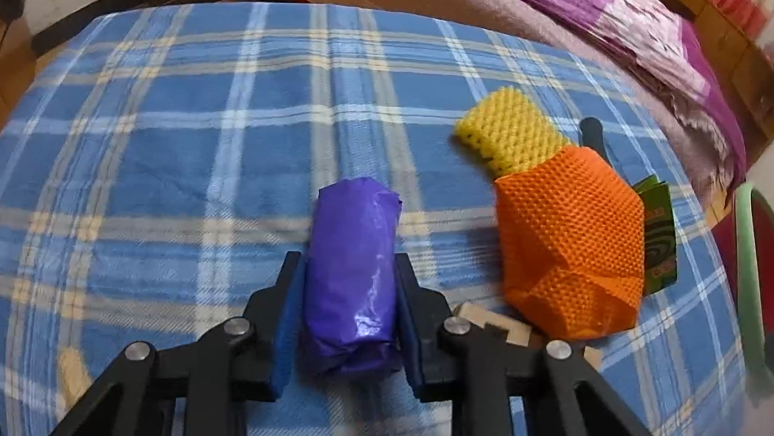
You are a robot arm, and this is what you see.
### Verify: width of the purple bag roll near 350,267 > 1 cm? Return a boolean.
true

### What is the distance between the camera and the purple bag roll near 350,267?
10.4 cm

